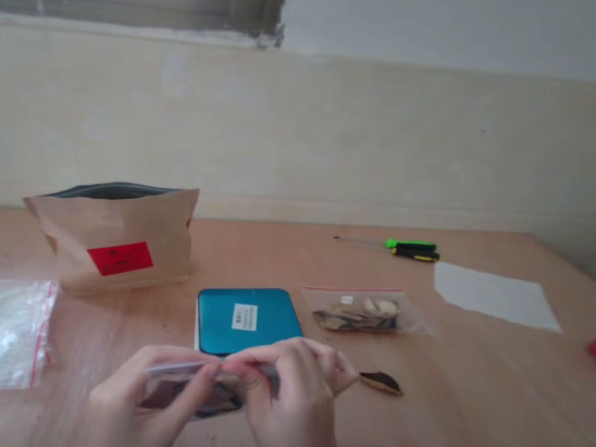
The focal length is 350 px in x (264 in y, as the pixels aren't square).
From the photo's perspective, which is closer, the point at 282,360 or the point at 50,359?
the point at 282,360

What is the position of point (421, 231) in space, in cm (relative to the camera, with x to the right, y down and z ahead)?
(24.9, 2.6, 78.6)

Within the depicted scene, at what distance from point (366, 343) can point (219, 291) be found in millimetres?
215

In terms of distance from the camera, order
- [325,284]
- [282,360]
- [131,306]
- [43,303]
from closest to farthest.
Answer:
[282,360] < [43,303] < [131,306] < [325,284]

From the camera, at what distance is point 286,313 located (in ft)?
1.48

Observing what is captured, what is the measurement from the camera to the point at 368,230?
0.74m

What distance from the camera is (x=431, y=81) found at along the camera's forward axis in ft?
1.91

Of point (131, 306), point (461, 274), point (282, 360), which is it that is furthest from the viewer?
point (461, 274)

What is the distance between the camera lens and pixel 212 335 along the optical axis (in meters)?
0.39

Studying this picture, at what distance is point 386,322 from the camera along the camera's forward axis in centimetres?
47.5

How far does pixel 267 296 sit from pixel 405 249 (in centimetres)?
33.4

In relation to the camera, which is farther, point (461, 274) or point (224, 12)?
point (461, 274)

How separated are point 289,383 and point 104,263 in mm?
285

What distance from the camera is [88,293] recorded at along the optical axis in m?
0.44

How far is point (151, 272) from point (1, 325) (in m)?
0.19

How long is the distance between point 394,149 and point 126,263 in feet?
1.65

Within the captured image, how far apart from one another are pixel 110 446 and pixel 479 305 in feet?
1.88

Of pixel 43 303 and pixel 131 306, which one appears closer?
pixel 43 303

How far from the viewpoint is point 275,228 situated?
692mm

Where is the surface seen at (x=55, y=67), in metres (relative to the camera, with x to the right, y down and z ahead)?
(-0.343, -0.297, 0.464)

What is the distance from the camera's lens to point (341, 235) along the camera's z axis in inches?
27.94

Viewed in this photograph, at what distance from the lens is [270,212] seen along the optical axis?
684 millimetres

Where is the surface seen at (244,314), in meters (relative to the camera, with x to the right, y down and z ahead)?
(-0.068, 0.156, 0.430)
